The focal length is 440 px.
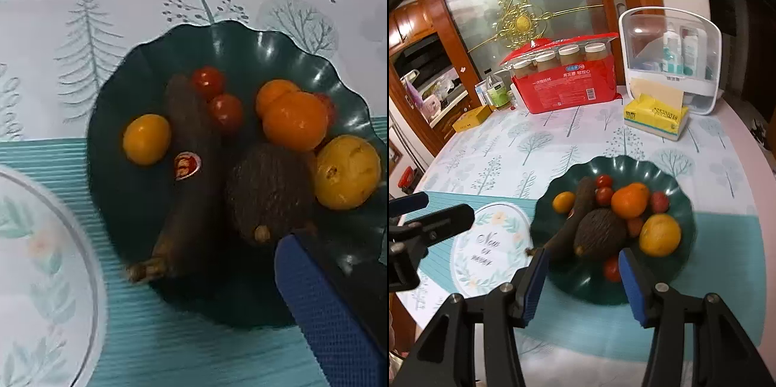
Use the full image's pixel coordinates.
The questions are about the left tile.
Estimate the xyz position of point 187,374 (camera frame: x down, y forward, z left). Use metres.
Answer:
(0.117, 0.272, -0.001)

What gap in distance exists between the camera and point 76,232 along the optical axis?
0.932 ft

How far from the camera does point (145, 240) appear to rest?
0.278 meters

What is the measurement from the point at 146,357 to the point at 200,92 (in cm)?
18.6

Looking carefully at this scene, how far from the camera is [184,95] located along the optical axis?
0.302 m

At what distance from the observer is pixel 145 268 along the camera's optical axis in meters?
0.249

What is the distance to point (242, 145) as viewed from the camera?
33.1 centimetres

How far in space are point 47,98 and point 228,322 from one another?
205 millimetres

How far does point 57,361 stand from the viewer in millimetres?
253

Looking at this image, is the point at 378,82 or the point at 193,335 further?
the point at 378,82

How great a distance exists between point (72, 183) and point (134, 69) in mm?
95

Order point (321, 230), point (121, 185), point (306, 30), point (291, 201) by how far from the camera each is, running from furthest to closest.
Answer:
point (306, 30) > point (321, 230) > point (121, 185) > point (291, 201)

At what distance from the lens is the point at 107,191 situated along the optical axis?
27.8 centimetres

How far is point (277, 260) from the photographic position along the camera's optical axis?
121mm

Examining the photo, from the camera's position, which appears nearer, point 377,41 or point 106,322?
point 106,322

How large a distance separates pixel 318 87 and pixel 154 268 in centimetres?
21.3

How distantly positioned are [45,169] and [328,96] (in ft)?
0.744

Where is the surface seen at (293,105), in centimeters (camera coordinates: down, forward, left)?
(-5.7, 29.3, -6.9)

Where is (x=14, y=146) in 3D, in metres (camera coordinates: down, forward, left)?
(-0.031, 0.292, 0.125)

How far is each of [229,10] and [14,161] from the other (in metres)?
0.242

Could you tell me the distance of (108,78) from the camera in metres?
0.332

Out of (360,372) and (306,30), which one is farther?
(306,30)

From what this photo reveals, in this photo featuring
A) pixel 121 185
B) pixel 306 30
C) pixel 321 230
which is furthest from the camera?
pixel 306 30
